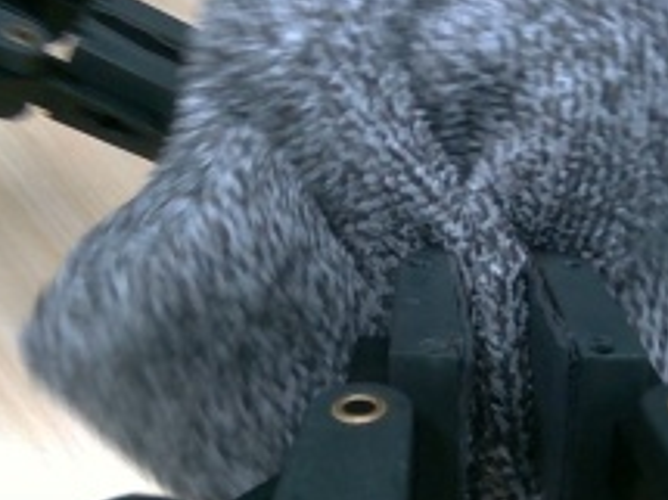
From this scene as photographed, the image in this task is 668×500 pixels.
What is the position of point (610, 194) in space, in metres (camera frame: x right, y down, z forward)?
(0.043, -0.009, 0.101)

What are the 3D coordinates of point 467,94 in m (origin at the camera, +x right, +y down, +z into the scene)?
(0.020, -0.023, 0.099)

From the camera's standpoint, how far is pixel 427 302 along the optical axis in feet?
0.27

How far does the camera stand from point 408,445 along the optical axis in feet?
0.21

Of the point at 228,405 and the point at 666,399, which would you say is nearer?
the point at 666,399

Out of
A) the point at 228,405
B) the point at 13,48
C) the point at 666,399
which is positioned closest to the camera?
the point at 666,399

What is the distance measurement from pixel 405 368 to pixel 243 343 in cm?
2.7

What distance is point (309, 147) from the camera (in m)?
0.10

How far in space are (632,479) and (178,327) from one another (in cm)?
5.8

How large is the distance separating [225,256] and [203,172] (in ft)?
0.04

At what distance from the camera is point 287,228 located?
0.09m

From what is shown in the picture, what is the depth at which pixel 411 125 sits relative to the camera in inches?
3.82

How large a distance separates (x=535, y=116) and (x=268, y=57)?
39 mm

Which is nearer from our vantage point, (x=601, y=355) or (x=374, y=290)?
(x=601, y=355)

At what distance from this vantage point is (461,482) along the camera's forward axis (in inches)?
2.97

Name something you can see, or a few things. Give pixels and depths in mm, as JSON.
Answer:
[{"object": "grey cloth", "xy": [504, 88], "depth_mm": 99}]

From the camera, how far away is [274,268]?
9.3 cm

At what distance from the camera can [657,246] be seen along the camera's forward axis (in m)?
0.10
